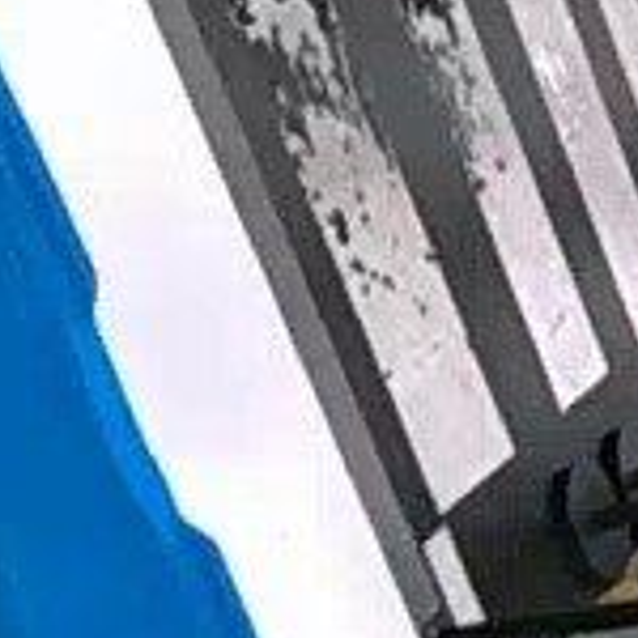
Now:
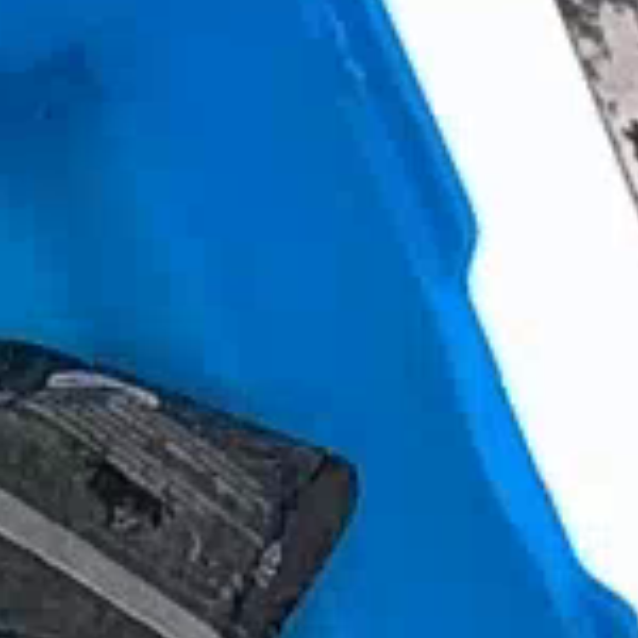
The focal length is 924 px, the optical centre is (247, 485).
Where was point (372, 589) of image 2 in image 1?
[41, 547]
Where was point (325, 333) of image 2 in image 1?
out of view
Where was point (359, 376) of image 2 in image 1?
[21, 384]
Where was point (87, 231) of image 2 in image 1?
out of view
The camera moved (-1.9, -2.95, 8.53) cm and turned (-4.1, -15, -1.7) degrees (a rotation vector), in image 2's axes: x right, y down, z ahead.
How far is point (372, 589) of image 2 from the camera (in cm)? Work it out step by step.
In image 1: (41, 547)
Lens distortion: small
With the camera's turn undone = (41, 547) rotated by (4.1, 15, 1.7) degrees = (286, 477)
Parallax in y = 477 - 589 = -112 px
Pixels from centre = 477 - 485 = -8 px
Depth = (focal length × move down - pixels from centre × move ahead) / parallax = (924 × (-2.95) - (-8) × 8.53) / (-112) = (-2725.8 - (-68.24)) / (-112) = -2657.56 / (-112) = 23.7 cm
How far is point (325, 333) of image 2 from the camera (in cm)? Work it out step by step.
In image 1: out of view, so can't triangulate
Depth by eye ≈ 22.4 cm
